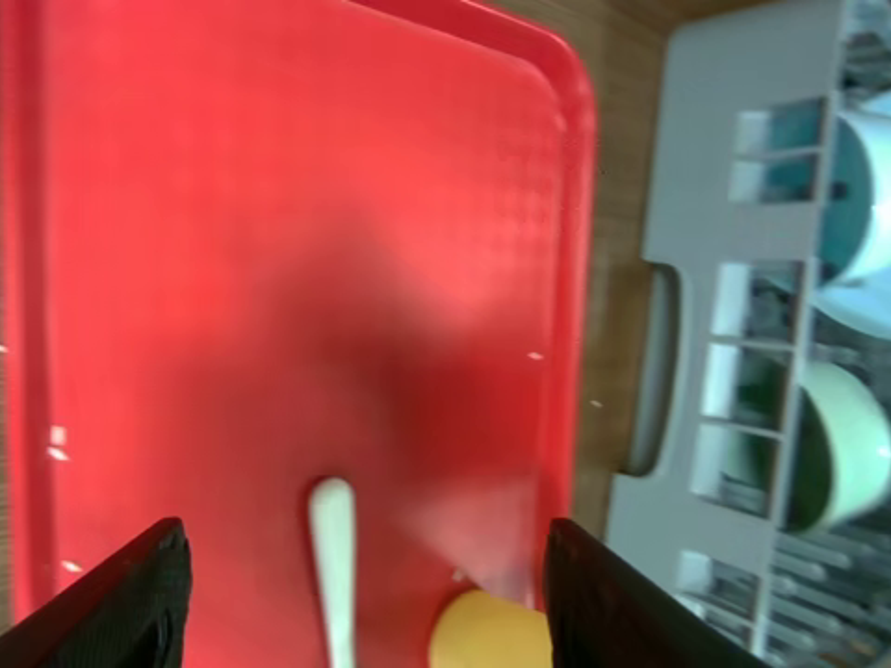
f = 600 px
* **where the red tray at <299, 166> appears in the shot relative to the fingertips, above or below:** above
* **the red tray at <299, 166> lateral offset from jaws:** 0.03 m to the left
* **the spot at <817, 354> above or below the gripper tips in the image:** above
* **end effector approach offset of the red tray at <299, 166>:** 0.20 m
